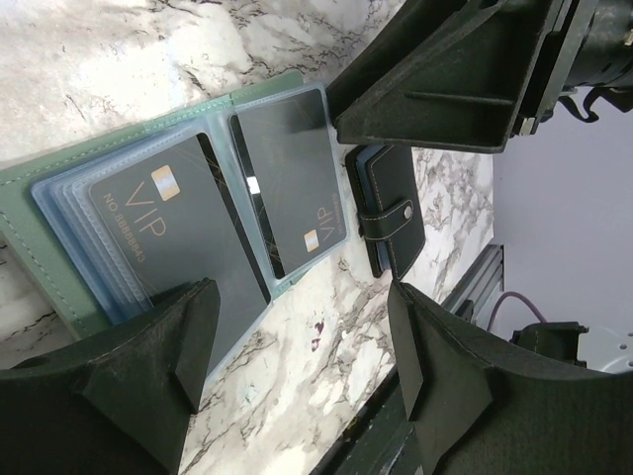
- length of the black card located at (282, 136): 3 in.
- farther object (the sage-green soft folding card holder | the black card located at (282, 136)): The black card.
